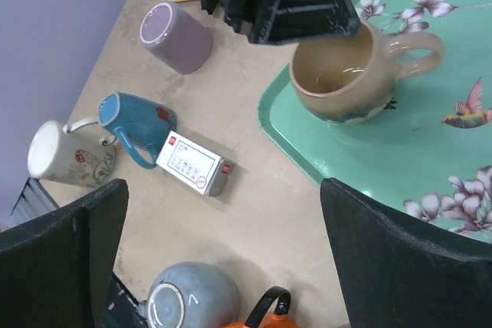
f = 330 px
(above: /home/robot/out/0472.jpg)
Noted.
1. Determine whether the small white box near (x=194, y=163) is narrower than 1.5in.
No
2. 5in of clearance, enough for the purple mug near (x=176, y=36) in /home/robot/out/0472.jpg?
Yes
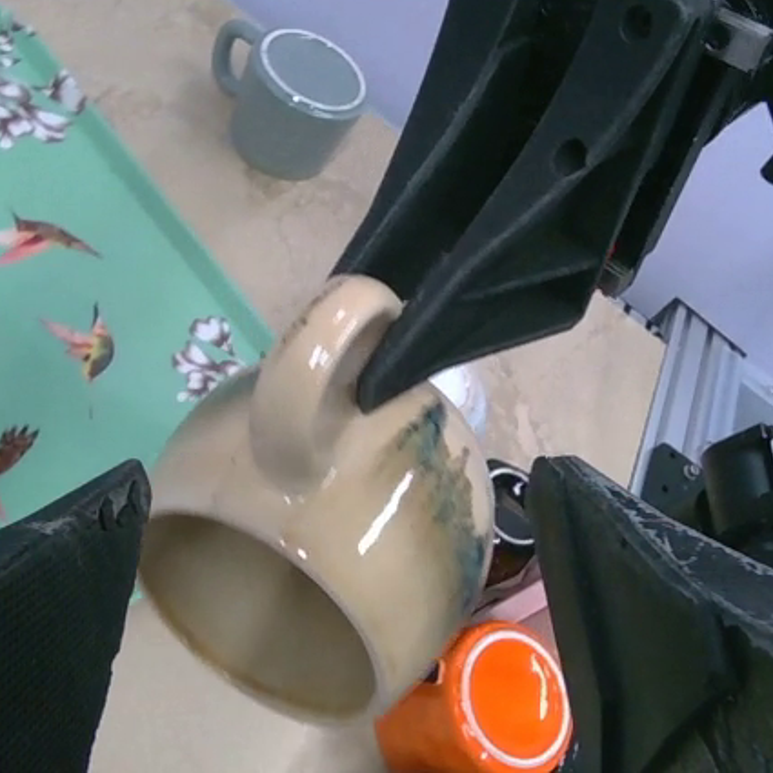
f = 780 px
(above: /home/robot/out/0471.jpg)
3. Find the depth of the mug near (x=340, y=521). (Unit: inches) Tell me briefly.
Looks like 7.4in.
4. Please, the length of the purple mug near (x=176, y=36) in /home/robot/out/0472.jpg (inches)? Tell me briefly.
4.6in, roughly.
